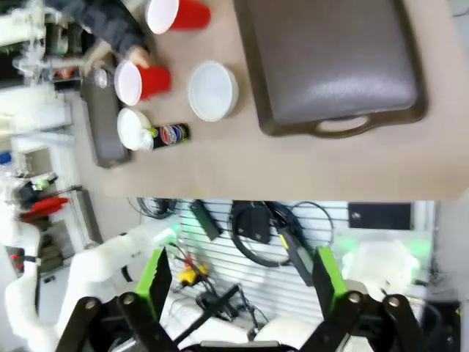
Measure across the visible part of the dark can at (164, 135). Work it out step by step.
Real size ≈ 4.5 cm
Edges: (163, 126), (167, 146)
Size in the image = √((167 − 163)² + (146 − 126)²) = 20 px
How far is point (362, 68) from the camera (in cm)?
34.2
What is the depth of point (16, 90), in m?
2.503
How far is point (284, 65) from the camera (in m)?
0.420
